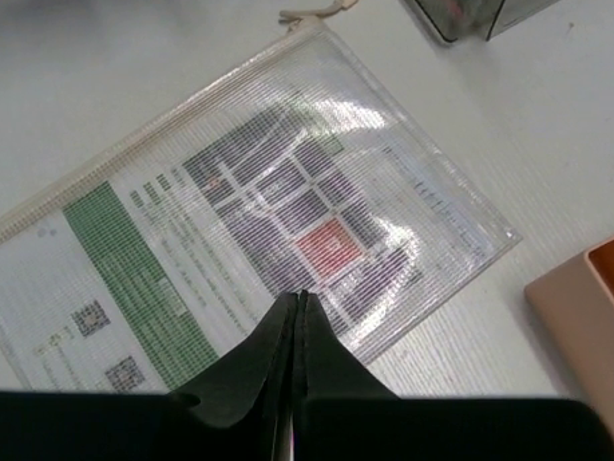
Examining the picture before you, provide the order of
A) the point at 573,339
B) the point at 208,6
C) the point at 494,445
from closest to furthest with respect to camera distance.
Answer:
1. the point at 494,445
2. the point at 573,339
3. the point at 208,6

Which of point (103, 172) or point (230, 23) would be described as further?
point (230, 23)

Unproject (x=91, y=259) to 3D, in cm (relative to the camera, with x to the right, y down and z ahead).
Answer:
(-14.9, 2.0, 36.6)

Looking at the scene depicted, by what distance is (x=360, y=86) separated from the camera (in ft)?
1.33

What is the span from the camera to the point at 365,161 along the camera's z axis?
386mm

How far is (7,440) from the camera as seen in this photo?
3.2 centimetres

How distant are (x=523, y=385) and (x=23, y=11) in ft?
1.58

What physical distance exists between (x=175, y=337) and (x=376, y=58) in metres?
0.26

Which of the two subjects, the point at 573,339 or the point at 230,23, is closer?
the point at 573,339

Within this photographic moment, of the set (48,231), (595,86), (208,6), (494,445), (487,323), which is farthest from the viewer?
(208,6)

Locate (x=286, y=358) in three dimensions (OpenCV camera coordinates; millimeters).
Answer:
(-4, 24, 99)

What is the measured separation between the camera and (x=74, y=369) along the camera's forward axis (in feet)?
1.12

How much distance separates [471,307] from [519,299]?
34 millimetres

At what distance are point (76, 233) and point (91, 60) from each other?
0.480 ft

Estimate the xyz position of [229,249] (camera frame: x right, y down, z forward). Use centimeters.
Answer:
(-5.4, 1.4, 36.6)

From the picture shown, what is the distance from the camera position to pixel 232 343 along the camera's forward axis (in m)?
0.35

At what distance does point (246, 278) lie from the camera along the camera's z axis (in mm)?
360

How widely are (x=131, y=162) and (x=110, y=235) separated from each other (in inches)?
2.23

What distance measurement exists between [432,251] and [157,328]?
0.638ft

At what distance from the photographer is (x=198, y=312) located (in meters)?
0.35

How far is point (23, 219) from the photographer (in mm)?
378

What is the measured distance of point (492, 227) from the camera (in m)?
0.37

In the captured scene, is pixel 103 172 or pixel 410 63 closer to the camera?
pixel 103 172
